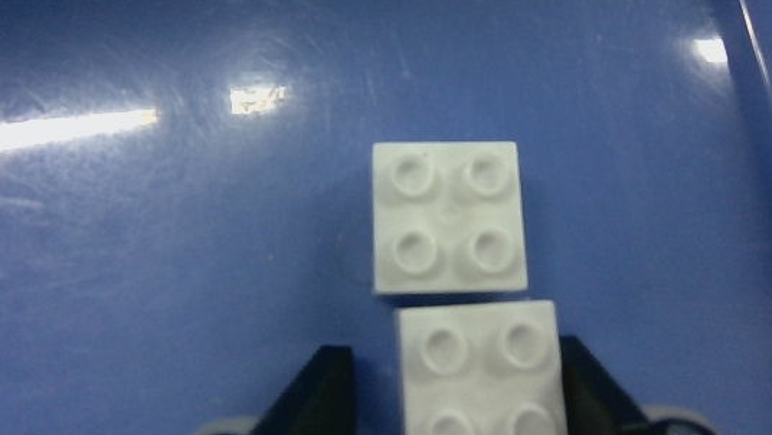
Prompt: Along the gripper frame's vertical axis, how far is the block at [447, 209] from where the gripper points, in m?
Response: Just 0.04 m up.

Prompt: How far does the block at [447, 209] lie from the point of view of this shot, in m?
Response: Its depth is about 0.14 m.

